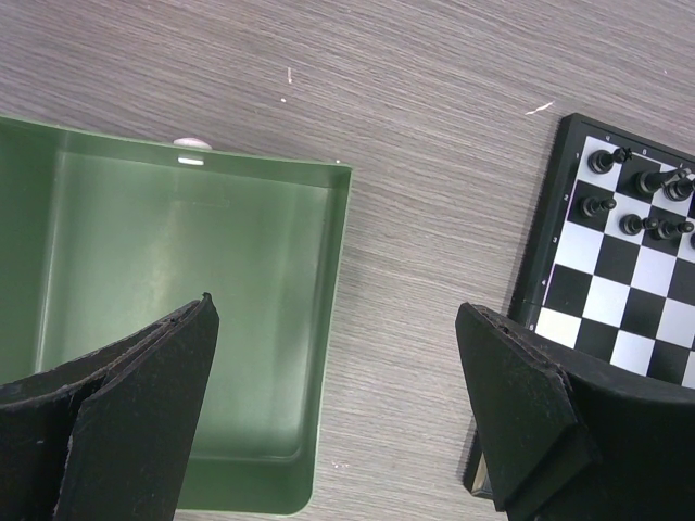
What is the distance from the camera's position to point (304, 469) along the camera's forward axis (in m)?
0.27

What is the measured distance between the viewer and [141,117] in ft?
0.91

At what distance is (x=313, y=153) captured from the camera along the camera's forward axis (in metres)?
0.29

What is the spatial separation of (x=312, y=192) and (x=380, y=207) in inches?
1.92

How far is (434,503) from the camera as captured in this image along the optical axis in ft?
1.01

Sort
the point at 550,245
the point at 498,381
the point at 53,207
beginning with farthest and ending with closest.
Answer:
the point at 550,245 → the point at 53,207 → the point at 498,381

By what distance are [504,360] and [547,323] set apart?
220 millimetres

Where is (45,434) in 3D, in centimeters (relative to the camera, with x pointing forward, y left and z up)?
(6.3, 4.5, -2.6)

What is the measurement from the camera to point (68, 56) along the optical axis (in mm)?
269

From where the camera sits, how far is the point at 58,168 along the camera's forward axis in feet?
0.87

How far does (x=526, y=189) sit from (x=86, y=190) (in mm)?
303

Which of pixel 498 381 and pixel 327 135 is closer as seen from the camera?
pixel 498 381

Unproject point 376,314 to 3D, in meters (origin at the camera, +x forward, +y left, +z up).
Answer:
(0.300, -0.019, -0.036)

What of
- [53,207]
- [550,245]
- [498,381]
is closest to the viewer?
[498,381]

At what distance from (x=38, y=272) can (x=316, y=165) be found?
0.607 ft

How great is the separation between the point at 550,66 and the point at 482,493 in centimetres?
31.5

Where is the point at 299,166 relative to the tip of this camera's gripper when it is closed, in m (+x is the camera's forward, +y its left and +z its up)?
(0.088, 0.024, 0.072)

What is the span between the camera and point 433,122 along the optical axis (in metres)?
0.30

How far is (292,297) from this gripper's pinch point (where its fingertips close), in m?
0.14

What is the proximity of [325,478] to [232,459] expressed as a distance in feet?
0.21

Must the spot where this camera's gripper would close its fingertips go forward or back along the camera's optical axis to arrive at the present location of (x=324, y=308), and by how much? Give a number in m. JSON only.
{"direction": "forward", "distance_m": 0.132}

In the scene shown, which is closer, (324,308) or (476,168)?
(324,308)

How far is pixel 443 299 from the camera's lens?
1.007 feet

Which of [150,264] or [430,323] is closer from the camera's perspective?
[150,264]

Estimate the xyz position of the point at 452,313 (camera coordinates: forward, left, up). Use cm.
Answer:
(30.8, -7.5, -3.6)

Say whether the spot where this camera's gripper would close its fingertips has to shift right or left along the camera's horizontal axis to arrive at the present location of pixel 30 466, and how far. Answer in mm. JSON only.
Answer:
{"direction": "left", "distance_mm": 42}

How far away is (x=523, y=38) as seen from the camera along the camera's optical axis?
12.36 inches
